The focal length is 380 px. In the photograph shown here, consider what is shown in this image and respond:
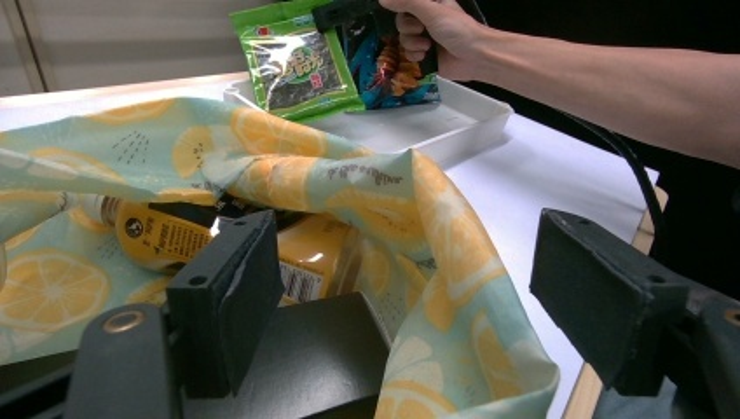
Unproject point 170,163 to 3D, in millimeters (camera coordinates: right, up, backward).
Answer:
(-100, 23, -188)

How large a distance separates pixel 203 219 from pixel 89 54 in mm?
1517

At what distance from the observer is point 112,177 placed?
16.4 cm

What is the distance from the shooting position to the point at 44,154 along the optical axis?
159 mm

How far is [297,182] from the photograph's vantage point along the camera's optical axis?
17.0cm

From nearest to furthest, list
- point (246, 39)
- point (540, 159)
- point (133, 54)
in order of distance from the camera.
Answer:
point (246, 39) < point (540, 159) < point (133, 54)

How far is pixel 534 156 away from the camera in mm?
483

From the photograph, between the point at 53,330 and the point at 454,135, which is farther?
the point at 454,135

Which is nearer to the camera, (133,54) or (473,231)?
(473,231)

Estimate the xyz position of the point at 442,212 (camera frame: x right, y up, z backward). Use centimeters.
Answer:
(2.2, -0.1, -11.3)

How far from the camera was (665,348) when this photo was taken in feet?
0.215

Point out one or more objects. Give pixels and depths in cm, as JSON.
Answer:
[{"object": "white tray", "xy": [437, 123], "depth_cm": 51.3}, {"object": "lemon-print cloth bag", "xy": [365, 191], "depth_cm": 14.9}, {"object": "yellow bottle", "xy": [166, 240], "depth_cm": 19.6}, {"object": "green snack packet", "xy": [301, 67], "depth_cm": 41.0}, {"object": "blue snack packet", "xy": [384, 70], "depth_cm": 47.4}]

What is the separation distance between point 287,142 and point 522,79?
27.7 centimetres

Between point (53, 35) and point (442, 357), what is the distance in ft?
5.318

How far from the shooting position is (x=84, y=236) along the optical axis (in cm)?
22.1

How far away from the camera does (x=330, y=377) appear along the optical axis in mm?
136

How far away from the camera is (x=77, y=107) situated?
38.9cm

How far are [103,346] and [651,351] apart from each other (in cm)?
9.1
